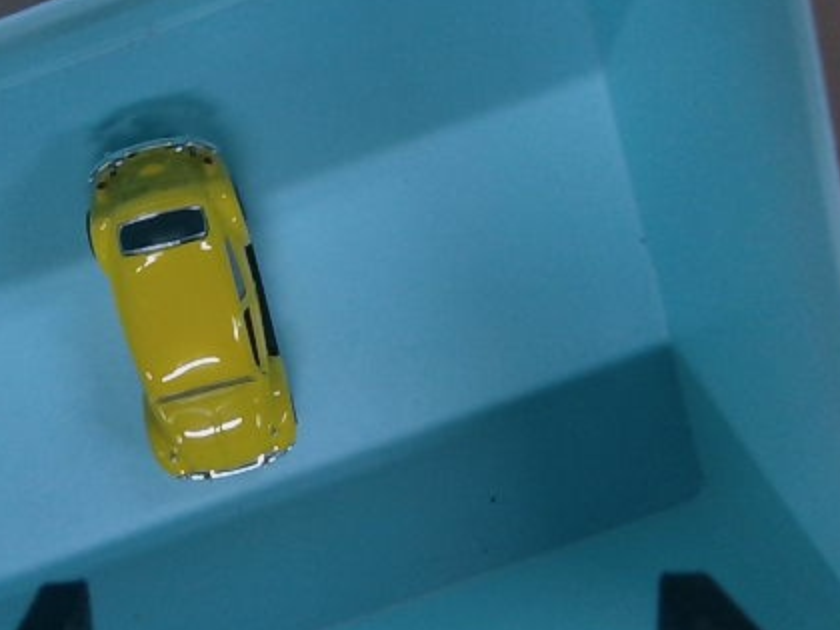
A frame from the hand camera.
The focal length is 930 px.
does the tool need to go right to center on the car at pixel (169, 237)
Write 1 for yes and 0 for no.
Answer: 0
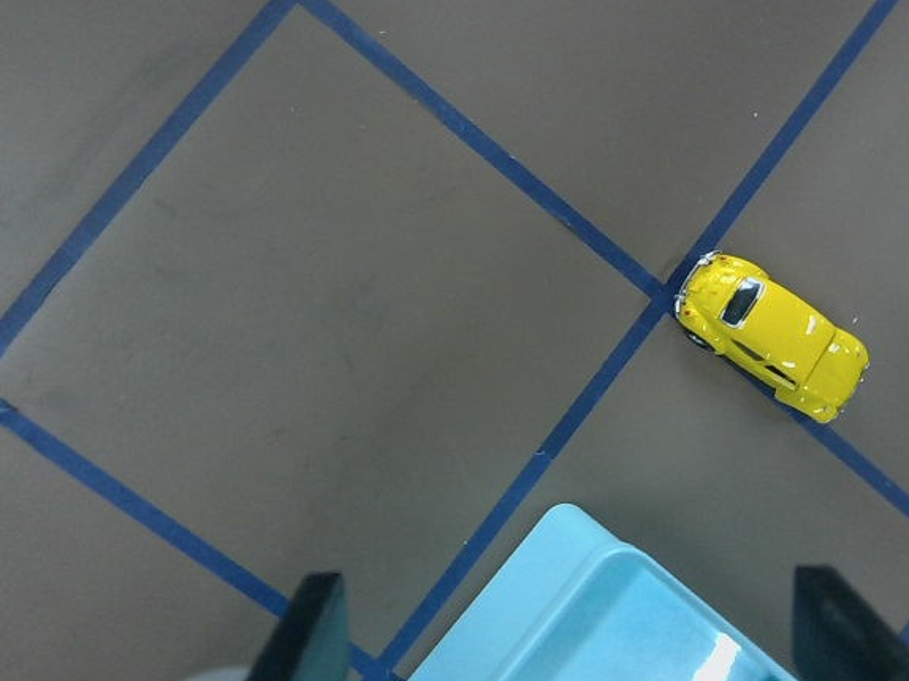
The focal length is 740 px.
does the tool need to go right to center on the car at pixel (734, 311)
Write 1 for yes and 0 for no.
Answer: 1
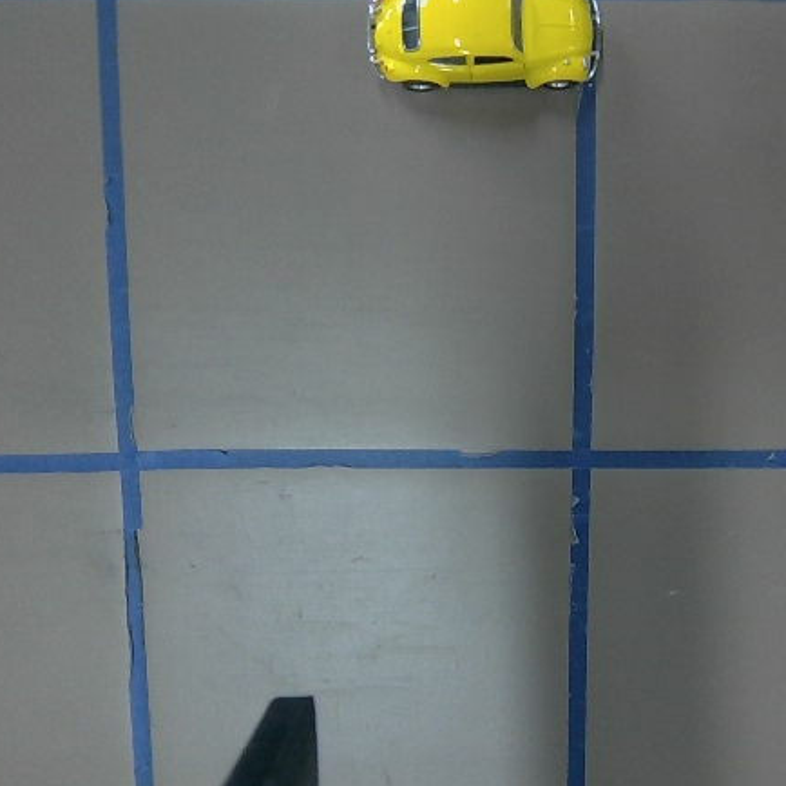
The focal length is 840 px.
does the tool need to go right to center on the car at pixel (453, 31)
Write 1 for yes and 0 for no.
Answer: 0
